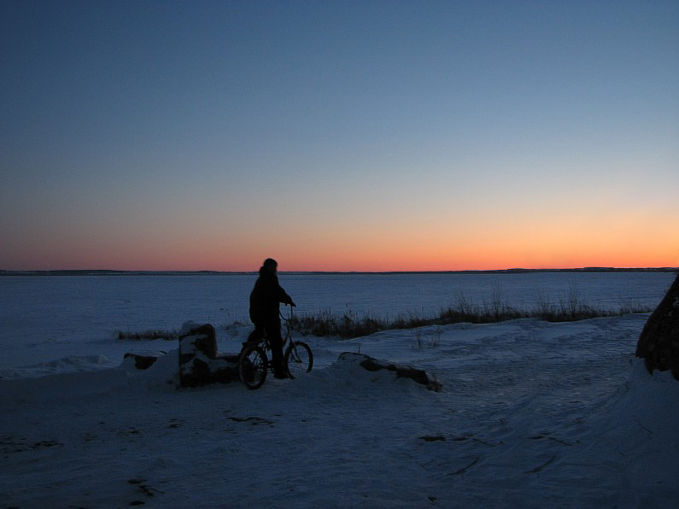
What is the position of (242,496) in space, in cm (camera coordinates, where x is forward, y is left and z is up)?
(383, 72, -181)

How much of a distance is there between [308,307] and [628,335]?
19034 millimetres

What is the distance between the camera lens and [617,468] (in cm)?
409

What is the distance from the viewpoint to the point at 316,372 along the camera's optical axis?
312 inches

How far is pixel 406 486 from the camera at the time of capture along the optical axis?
158 inches

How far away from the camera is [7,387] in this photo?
308 inches

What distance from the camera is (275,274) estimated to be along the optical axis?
8336 mm

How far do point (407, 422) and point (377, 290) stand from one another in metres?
47.0

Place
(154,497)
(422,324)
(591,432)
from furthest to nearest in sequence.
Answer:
1. (422,324)
2. (591,432)
3. (154,497)

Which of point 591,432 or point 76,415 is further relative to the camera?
point 76,415

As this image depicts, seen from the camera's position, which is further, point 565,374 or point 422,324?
point 422,324

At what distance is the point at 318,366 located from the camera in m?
10.1

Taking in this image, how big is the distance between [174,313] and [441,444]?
23071 millimetres

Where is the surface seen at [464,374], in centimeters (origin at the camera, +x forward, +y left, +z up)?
(877, -213, -205)

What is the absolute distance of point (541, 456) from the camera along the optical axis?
4477mm

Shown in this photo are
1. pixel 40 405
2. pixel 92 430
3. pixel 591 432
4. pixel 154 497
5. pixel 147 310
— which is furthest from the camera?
pixel 147 310

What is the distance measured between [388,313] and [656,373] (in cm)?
1929

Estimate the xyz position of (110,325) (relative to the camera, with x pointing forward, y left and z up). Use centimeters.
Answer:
(2014, 899, -280)

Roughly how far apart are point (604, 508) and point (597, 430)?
1.56 m

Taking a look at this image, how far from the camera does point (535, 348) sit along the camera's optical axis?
1130 centimetres

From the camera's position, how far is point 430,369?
930 cm

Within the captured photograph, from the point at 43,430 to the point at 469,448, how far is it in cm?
469

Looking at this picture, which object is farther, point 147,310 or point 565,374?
point 147,310
